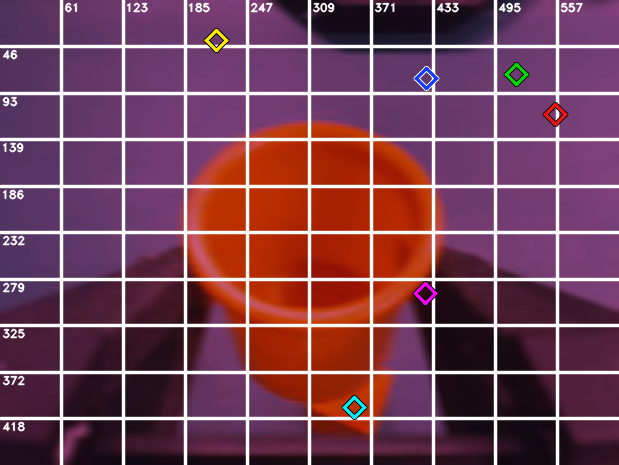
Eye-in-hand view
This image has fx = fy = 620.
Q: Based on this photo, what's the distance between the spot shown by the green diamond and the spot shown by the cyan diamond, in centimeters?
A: 25.7
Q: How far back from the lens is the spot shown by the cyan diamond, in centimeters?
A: 20.3
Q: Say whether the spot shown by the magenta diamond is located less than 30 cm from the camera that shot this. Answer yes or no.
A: yes
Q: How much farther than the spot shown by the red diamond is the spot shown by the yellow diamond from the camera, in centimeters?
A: 5.7
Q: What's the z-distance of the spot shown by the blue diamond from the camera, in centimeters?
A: 37.5
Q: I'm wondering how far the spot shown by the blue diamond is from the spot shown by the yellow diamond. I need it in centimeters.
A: 14.1
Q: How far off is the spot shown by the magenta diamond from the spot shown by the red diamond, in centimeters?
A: 25.0
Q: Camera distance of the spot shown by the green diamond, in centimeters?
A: 37.5
